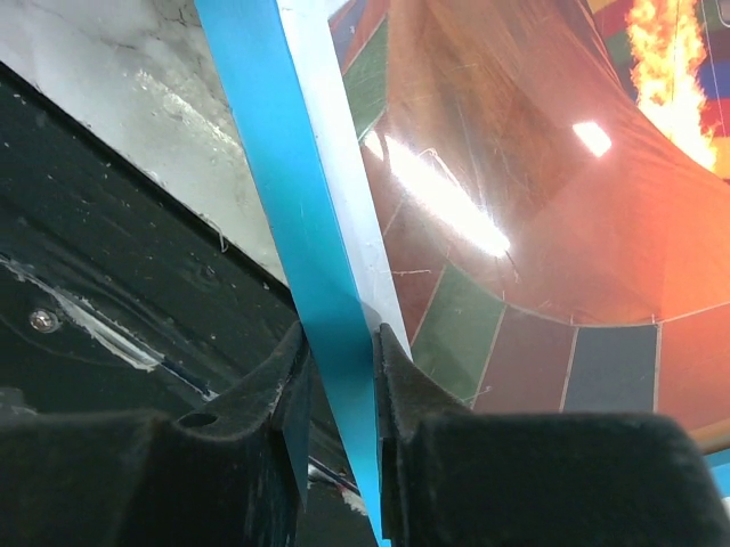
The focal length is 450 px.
The camera's distance to pixel (624, 139) comes out to 13.5 cm.
Checking pixel (651, 86) against pixel (9, 326), the one with less depth is pixel (651, 86).
Of pixel (31, 238) and pixel (491, 295), the lower depth value goes to pixel (491, 295).
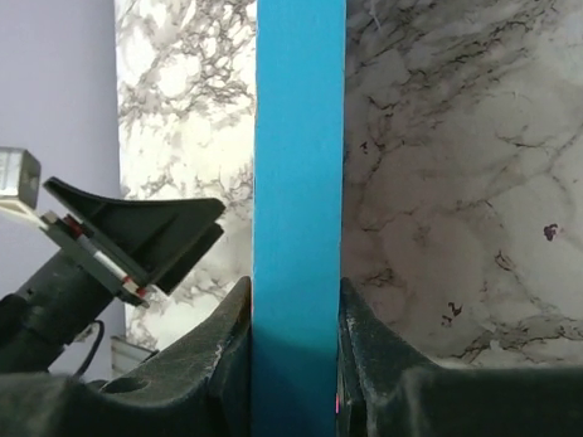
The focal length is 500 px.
The camera's distance to pixel (378, 163) comes out to 35.9 cm.
Checking pixel (560, 108) against pixel (251, 68), the one with less depth is pixel (560, 108).
Of pixel (481, 194) and pixel (129, 5), the lower depth value goes to pixel (481, 194).
